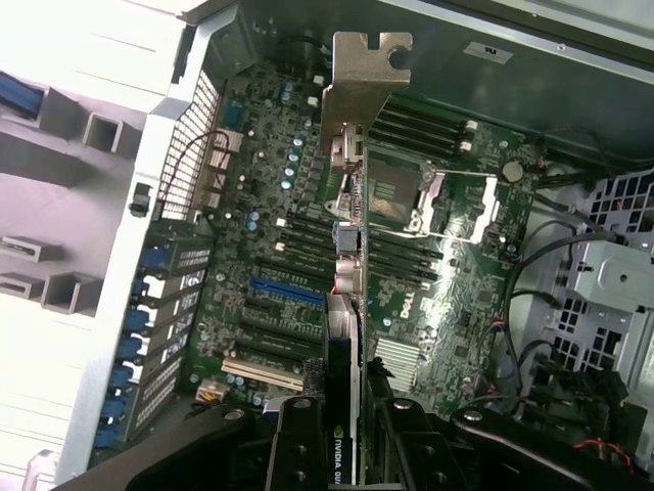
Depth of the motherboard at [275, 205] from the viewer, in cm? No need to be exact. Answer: About 38 cm from the camera.
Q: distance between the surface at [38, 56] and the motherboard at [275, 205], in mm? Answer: About 280 mm.
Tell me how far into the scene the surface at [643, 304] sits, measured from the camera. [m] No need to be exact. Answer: The depth is 0.31 m.
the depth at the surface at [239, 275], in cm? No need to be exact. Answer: I'd estimate 38 cm.
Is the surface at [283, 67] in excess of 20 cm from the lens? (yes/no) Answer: Yes.
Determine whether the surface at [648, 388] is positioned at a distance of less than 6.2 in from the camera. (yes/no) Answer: No.
